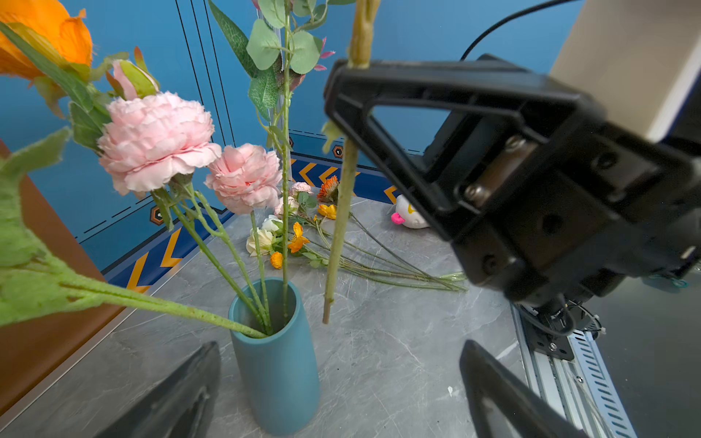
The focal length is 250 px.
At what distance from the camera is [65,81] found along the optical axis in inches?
6.33

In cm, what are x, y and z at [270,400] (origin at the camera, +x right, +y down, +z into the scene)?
(-7.9, 19.4, 27.4)

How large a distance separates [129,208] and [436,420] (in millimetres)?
629

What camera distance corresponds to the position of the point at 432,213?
10.4 centimetres

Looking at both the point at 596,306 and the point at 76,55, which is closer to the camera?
the point at 76,55

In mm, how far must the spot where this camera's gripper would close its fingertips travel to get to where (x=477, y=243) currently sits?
70

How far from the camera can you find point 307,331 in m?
0.27

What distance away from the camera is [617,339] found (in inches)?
18.41

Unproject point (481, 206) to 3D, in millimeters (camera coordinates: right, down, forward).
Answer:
(56, -3, 98)

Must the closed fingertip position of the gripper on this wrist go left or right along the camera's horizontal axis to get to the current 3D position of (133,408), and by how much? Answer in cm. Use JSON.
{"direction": "left", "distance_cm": 5.1}

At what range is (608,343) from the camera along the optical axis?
18.17 inches

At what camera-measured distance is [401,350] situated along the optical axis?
435 millimetres

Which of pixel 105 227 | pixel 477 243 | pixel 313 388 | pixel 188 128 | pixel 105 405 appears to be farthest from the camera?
pixel 105 227

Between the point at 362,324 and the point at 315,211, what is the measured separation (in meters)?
0.36

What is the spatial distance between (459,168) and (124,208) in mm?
582

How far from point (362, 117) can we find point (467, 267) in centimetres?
7.3

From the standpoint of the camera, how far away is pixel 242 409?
1.180 ft

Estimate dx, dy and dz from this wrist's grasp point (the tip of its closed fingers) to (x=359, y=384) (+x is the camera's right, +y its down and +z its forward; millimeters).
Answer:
(30, 202, 298)

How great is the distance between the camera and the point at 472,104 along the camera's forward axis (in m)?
0.08

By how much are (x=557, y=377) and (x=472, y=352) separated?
49.9cm

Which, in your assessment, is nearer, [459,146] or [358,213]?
[459,146]

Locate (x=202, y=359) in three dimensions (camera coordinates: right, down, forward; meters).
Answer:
(-0.045, 0.044, 0.079)

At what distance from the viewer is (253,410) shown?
1.021ft

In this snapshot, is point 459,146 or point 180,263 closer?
point 459,146

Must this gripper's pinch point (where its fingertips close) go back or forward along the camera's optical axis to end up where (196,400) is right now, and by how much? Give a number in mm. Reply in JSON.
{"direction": "back", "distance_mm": 20}

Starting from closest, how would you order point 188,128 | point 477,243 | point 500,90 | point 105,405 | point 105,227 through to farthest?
point 500,90, point 477,243, point 188,128, point 105,405, point 105,227

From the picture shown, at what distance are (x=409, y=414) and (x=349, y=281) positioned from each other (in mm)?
245
